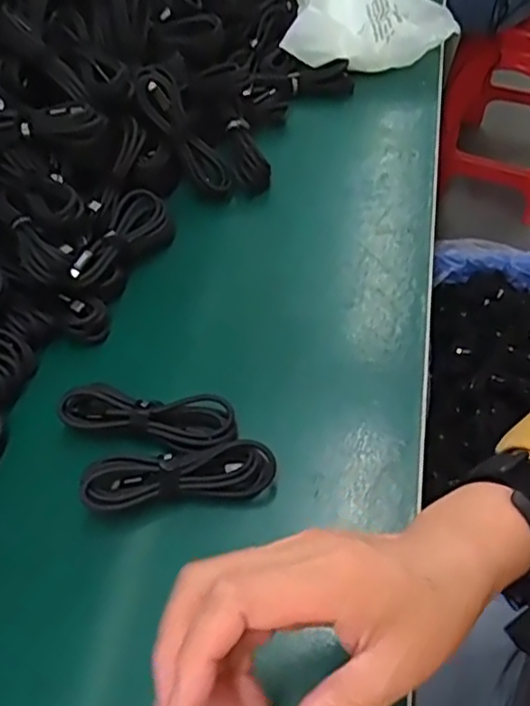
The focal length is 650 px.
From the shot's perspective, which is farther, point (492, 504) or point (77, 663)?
point (77, 663)

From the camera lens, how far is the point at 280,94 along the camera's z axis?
62.5 centimetres

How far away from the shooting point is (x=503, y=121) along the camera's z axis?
5.503 feet

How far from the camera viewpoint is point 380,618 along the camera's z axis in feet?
0.766

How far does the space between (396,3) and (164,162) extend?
0.300 metres

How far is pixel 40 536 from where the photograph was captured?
422 millimetres

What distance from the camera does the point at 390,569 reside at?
24.7 centimetres

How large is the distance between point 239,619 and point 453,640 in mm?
90

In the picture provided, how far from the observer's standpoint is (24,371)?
18.27 inches

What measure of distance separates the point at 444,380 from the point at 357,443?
72.8 cm

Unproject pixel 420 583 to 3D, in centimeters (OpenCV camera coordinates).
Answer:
(6.1, 9.0, 24.9)

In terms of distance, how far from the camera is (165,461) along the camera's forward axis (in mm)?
405

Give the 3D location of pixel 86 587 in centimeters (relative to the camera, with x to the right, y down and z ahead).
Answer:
(-11.0, 14.6, 41.5)

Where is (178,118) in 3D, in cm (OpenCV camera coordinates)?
(-6.9, -18.9, 54.1)

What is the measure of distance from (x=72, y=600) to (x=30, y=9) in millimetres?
464

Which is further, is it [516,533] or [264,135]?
[264,135]

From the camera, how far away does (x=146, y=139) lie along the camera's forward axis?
547mm

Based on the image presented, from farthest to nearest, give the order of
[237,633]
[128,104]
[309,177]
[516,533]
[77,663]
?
[309,177], [128,104], [77,663], [516,533], [237,633]

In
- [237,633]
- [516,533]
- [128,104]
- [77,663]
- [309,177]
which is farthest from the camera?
[309,177]

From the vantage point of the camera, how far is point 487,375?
109.0cm

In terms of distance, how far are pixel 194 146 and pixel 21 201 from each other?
14.3 centimetres

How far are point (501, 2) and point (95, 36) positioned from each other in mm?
897

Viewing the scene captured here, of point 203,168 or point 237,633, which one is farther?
point 203,168
